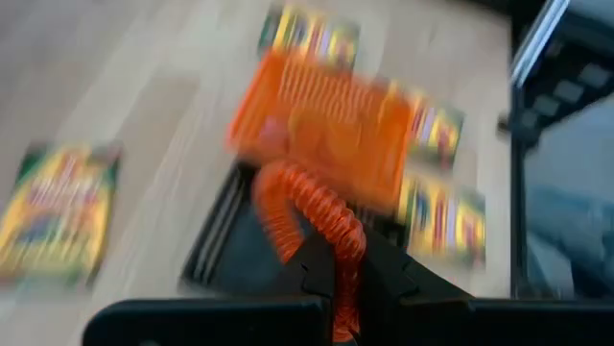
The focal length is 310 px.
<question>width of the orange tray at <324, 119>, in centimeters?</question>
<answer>10.1cm</answer>
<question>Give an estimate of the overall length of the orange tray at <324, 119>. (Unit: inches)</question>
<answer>6.0in</answer>
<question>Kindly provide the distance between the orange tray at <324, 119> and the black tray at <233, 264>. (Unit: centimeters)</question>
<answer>17.5cm</answer>
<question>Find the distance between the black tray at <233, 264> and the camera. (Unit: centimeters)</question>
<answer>26.9cm</answer>
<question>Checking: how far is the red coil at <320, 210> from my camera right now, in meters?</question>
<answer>0.088m</answer>
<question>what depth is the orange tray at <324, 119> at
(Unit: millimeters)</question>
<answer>339mm</answer>
